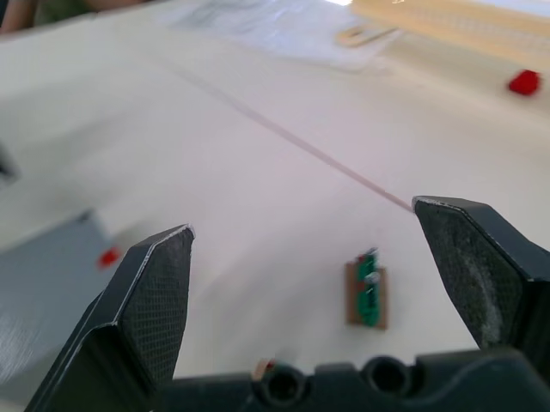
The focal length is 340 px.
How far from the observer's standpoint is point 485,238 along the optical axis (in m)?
0.068

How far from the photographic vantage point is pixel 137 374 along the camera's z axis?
0.212 feet

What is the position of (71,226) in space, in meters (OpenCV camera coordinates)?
(-0.118, 0.013, 0.193)

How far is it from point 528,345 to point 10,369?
0.187m

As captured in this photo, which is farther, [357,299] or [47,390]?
[357,299]

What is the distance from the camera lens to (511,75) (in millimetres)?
413

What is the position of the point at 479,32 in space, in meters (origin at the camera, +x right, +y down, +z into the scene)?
(0.251, -0.211, 0.405)

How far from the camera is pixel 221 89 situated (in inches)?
16.62

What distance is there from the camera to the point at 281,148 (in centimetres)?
34.2

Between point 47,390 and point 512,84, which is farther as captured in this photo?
point 512,84

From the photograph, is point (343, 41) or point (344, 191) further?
point (343, 41)

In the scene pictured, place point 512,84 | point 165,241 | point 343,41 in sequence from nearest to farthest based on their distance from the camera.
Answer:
point 165,241, point 512,84, point 343,41

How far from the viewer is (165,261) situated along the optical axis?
8.3 centimetres

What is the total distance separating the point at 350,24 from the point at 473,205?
0.575 meters

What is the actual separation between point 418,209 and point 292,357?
0.132 metres

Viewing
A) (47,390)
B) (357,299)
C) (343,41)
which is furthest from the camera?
(343,41)

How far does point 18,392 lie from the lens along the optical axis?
0.471ft

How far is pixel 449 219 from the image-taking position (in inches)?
3.26

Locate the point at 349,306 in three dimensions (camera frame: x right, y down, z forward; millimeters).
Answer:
(48, 67, 217)

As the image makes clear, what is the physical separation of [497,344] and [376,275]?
0.168 meters

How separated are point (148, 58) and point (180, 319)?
1.587ft

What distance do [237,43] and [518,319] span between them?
55.2cm

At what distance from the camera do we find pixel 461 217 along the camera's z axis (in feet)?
0.252
